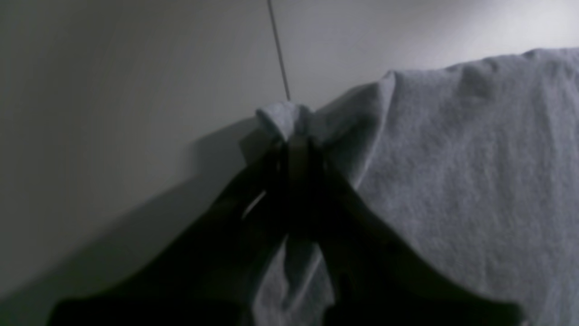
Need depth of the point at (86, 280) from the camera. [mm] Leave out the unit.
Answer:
100
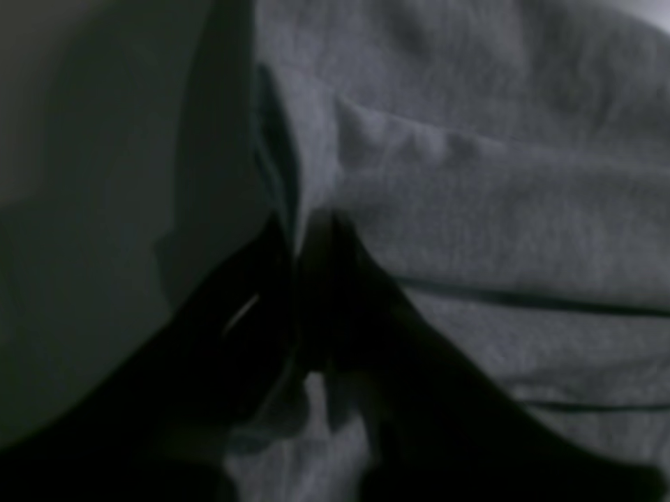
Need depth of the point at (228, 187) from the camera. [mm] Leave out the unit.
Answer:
117
